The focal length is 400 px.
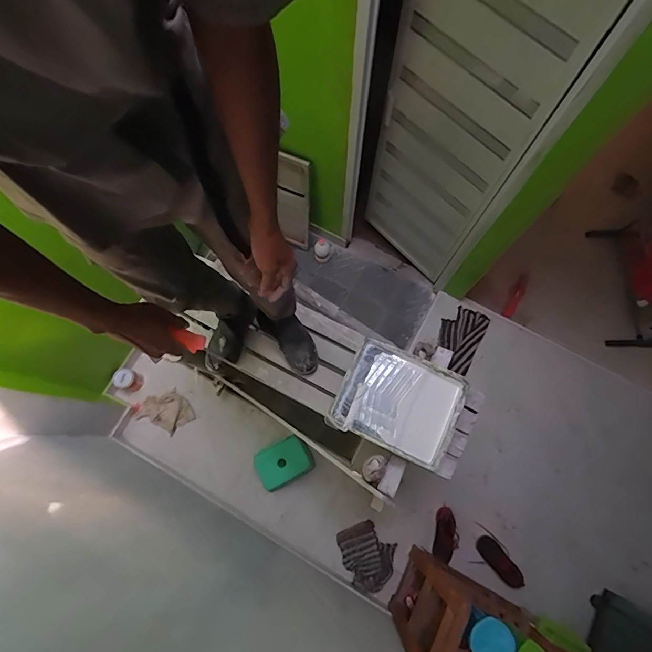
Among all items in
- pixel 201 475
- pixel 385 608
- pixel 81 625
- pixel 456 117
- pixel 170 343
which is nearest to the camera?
pixel 170 343

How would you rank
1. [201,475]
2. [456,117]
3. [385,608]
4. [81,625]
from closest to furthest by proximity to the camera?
[81,625] < [456,117] < [385,608] < [201,475]

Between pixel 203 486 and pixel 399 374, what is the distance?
4.522 ft

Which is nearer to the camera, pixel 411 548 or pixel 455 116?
pixel 455 116

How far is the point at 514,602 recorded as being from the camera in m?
1.909

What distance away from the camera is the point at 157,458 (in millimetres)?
2114

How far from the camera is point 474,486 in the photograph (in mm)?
2098

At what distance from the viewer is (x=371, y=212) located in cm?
253.9

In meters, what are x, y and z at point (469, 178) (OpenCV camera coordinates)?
(0.598, -0.615, 1.682)

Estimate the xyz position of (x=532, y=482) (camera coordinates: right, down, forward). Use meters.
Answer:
(1.052, 0.798, 2.063)

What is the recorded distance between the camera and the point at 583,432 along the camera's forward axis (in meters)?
2.067

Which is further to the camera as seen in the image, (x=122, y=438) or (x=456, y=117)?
(x=122, y=438)

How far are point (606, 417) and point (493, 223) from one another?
1199 millimetres

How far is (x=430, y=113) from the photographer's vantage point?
160.9cm

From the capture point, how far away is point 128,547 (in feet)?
3.913

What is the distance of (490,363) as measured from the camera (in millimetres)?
2291

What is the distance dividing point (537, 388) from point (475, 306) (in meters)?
0.567

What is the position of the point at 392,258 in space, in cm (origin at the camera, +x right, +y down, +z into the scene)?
(43.3, -44.0, 261.6)

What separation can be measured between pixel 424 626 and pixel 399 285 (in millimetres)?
1739

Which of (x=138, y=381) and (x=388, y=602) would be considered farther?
(x=138, y=381)

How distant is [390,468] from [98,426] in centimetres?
158.8

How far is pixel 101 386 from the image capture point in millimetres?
2062

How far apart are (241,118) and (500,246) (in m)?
1.617
